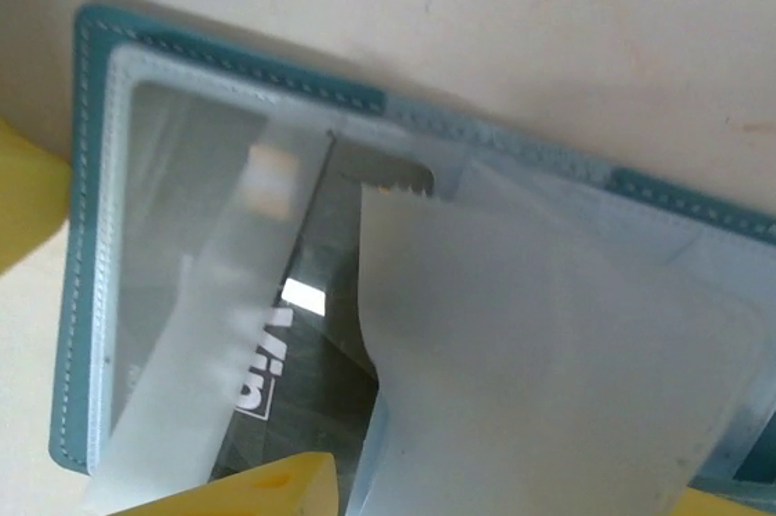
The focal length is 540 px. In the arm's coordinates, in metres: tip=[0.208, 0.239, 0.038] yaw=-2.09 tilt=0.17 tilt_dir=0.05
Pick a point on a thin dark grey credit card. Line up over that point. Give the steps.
Thin dark grey credit card: pixel (325, 251)
Going straight down, the gripper lands at: (447, 479)
Gap right in the image: about -0.025 m
Gap up in the image: about 0.036 m
Image right, in the arm's axes = (cos(yaw), sin(yaw)) = (cos(-2.09), sin(-2.09)) = (-0.496, -0.868)
Image up, in the arm's axes = (-sin(yaw), cos(yaw)) = (0.868, -0.496)
Move = gap right * image right + gap up * image up = -0.025 * (-0.496, -0.868) + 0.036 * (0.868, -0.496) = (0.044, 0.004) m
New position = tip + move = (0.208, 0.239) + (0.044, 0.004) = (0.252, 0.243) m
Length of the move = sqrt(0.044^2 + 0.004^2) = 0.044 m
Lined up before the move (within 0.02 m)? 0.044 >= 0.02, so no
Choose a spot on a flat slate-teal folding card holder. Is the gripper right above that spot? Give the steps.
Flat slate-teal folding card holder: pixel (86, 246)
Going straight down, the gripper lands at: (447, 479)
Gap right in the image: about -0.077 m
Gap up in the image: about 0.034 m
Image right, in the arm's axes = (cos(yaw), sin(yaw)) = (cos(-2.09), sin(-2.09)) = (-0.496, -0.868)
Image up, in the arm's axes = (-sin(yaw), cos(yaw)) = (0.868, -0.496)
Move = gap right * image right + gap up * image up = -0.077 * (-0.496, -0.868) + 0.034 * (0.868, -0.496) = (0.068, 0.050) m
New position = tip + move = (0.208, 0.239) + (0.068, 0.050) = (0.276, 0.289) m
Length of the move = sqrt(0.068^2 + 0.050^2) = 0.084 m
Lined up (within 0.02 m)? 0.084 >= 0.02, so no
